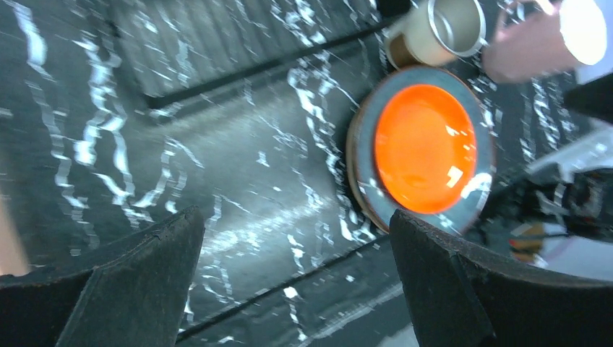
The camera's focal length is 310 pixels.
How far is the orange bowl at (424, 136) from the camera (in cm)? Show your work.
Real size: about 15.2 cm
Edges: (425, 84), (425, 213)
Size in pixels = 213 - 84 = 129 px
Depth = focal length * real size / size in pixels = 310 * 15.2 / 129 = 36.5 cm
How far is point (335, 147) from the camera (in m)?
0.363
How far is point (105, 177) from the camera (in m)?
0.276
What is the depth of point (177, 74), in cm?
30.0
